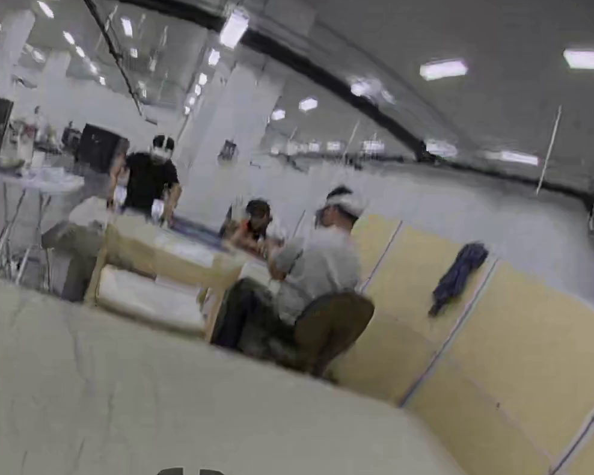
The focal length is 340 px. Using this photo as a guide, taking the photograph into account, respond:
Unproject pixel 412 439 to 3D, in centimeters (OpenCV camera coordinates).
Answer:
(51.1, 74.7, 117.4)

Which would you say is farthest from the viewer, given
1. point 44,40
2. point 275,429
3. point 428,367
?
point 44,40

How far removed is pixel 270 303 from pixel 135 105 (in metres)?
6.501

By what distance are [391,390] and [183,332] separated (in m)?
1.469

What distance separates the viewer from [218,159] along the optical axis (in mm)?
6367

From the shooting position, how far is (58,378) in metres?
0.536

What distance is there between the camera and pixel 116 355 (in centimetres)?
73.4

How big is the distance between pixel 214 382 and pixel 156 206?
2113 mm

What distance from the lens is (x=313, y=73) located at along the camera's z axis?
239.04 inches

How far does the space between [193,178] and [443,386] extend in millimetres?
5630

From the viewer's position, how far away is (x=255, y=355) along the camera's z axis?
182.1cm

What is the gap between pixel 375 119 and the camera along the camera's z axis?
6.838m

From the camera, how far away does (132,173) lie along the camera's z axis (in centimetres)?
269.3

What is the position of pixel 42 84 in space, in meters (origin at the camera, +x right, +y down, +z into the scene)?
(-4.890, -3.642, 5.503)

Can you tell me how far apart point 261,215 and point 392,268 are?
1415 mm

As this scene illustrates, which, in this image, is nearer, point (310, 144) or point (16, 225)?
point (16, 225)

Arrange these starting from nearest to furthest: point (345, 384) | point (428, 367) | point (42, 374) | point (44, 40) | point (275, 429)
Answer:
point (42, 374) < point (275, 429) < point (428, 367) < point (345, 384) < point (44, 40)

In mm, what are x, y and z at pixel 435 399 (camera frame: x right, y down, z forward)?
(848, 851, 1753)

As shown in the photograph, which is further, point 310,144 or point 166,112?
point 310,144

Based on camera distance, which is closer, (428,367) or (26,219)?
(26,219)

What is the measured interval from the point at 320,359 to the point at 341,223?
0.717 metres

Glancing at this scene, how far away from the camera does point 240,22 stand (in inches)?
184.36

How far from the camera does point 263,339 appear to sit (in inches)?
66.91
